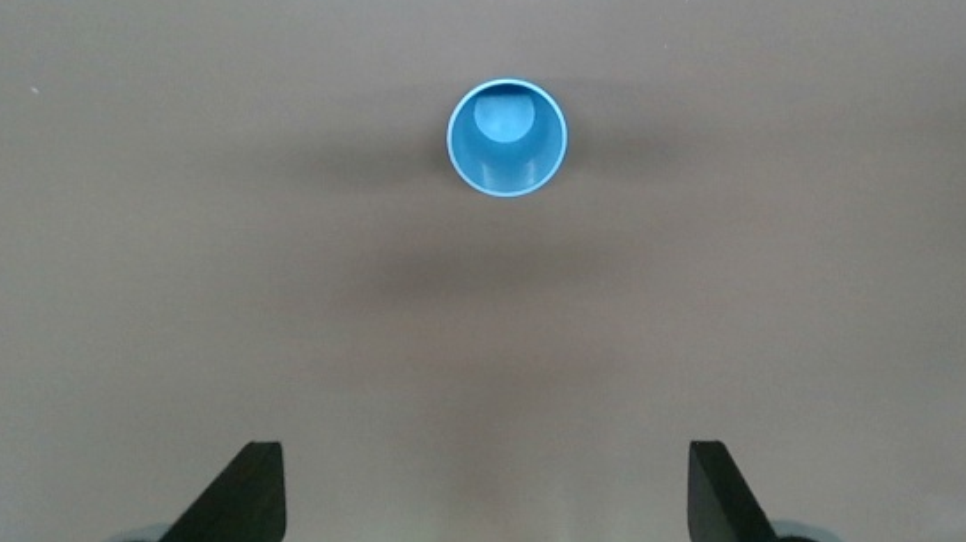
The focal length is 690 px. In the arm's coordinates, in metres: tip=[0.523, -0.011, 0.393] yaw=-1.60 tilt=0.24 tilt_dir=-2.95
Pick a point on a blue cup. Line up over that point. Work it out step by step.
Blue cup: pixel (509, 137)
Spot straight below the gripper: (489, 115)
Offset right in the image ≈ 0.015 m
Offset up in the image ≈ -0.018 m
Image right, in the arm's axes = (cos(yaw), sin(yaw)) = (cos(-1.60), sin(-1.60)) = (-0.029, -1.000)
Image up, in the arm's axes = (-sin(yaw), cos(yaw)) = (1.000, -0.029)
Move = offset right * image right + offset up * image up = 0.015 * (-0.029, -1.000) + (-0.018) * (1.000, -0.029) = (-0.018, -0.014) m
Goal = tip + move = (0.523, -0.011) + (-0.018, -0.014) = (0.505, -0.025) m
Distance to move = sqrt((-0.018)^2 + (-0.014)^2) = 0.023 m
Lined up before moving (within 0.02 m)? 0.023 >= 0.02, so no
